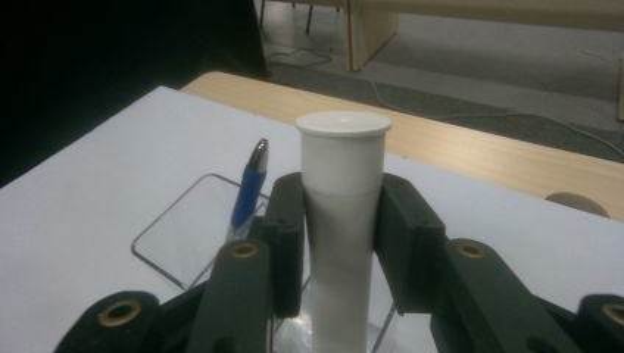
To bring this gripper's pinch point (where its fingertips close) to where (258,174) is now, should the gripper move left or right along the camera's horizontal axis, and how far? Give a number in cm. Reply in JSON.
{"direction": "left", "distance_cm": 3.6}

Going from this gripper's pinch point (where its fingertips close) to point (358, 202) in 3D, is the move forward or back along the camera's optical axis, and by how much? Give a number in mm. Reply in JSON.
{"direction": "back", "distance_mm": 33}

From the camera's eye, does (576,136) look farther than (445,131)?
Yes

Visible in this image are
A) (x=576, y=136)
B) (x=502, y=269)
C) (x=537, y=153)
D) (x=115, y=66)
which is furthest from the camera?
(x=576, y=136)

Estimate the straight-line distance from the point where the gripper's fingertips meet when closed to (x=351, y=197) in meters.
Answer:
0.034

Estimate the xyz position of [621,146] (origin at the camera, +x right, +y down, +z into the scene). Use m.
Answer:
(1.161, -0.113, 1.191)

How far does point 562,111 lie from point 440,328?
169.5cm

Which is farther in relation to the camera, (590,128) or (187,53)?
(590,128)

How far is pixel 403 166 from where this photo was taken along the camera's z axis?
317mm

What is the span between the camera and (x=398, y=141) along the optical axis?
0.374 meters

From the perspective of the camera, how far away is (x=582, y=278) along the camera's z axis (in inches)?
8.73

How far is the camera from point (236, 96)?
1.607 feet

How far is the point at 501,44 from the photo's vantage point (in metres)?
1.793

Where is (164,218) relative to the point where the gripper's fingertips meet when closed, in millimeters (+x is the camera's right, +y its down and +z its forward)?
(-90, 17, 63)

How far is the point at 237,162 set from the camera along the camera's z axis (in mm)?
353

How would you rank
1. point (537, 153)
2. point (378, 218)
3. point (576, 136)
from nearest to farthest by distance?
1. point (378, 218)
2. point (537, 153)
3. point (576, 136)

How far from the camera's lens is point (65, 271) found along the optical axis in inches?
11.05

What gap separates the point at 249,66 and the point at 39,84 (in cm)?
74.6

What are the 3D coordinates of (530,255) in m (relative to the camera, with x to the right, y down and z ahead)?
(0.164, 0.059, 0.238)

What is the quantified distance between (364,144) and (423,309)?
0.041m

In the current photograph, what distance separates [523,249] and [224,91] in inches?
17.29

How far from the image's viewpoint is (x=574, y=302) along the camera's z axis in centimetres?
21.2

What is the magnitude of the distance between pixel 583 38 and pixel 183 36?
6.681 feet

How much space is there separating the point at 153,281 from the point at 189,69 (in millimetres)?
989

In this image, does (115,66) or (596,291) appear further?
(115,66)

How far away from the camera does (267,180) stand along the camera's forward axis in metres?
0.328

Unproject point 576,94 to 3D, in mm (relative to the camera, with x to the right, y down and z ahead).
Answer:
(1186, -366, 1423)
